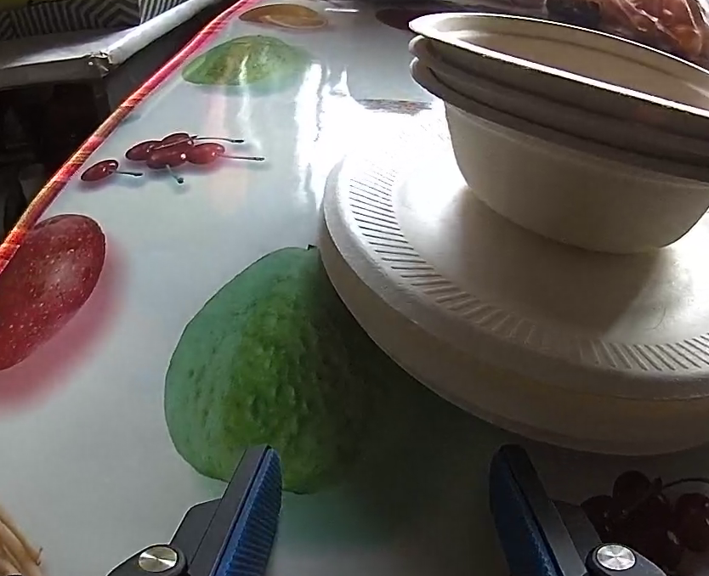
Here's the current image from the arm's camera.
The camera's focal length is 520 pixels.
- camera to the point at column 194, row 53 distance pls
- 13.1 inches, roughly.
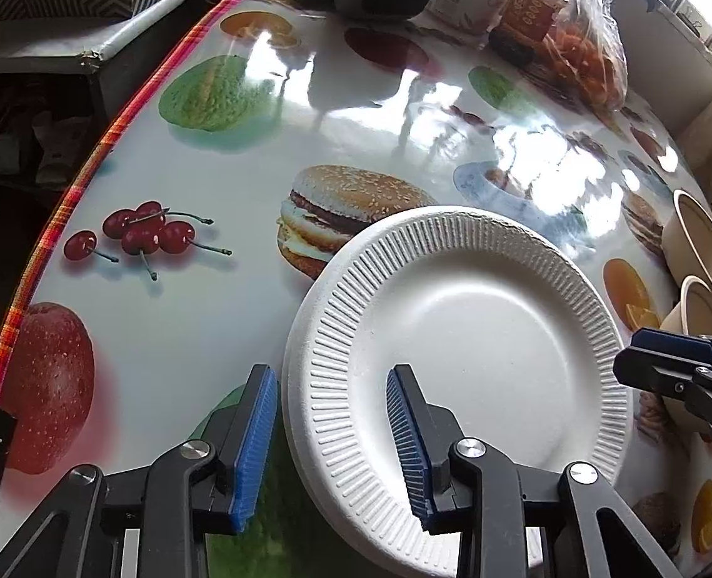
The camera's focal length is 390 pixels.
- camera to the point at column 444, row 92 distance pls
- 11.6 inches, roughly.
